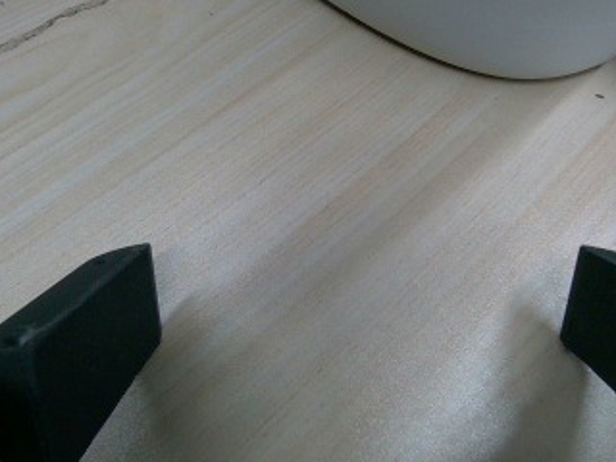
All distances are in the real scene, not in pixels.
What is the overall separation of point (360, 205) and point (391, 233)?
12mm

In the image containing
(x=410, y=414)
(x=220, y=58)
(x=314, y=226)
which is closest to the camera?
(x=410, y=414)

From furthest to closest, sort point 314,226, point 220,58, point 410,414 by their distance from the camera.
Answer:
point 220,58 → point 314,226 → point 410,414

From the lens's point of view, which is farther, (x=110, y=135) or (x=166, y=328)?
(x=110, y=135)

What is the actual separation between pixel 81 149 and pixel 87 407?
0.087 m

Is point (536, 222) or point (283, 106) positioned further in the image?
point (283, 106)

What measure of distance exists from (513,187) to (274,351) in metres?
0.078

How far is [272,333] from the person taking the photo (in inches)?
3.89

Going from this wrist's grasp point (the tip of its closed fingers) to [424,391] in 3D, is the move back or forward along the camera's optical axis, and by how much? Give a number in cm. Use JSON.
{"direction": "back", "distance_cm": 2.1}

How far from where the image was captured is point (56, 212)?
115 mm

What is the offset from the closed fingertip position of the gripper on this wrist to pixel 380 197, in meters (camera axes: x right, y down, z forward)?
(0.006, -0.017, 0.001)

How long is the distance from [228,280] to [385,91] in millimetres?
76

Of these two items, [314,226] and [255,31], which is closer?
[314,226]

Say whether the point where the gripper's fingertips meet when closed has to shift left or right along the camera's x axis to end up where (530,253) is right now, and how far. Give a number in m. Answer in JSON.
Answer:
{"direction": "right", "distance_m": 0.044}

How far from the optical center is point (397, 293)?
102 mm

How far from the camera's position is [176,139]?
0.410ft

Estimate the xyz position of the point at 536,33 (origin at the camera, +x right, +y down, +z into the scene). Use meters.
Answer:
(0.063, -0.055, 0.113)

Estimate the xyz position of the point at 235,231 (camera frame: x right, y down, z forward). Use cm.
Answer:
(-1.9, 0.0, 11.1)

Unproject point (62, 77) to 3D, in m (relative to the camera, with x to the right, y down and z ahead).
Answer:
(-0.080, -0.050, 0.138)

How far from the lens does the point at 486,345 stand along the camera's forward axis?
0.096 m

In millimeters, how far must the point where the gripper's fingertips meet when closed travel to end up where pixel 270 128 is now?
48

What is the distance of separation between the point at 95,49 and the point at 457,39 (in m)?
0.119

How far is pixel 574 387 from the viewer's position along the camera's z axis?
0.298 ft

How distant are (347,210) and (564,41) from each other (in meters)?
0.078

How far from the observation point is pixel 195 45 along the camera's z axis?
0.468 ft

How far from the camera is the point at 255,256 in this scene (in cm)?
10.8

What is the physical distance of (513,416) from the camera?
8.9 cm
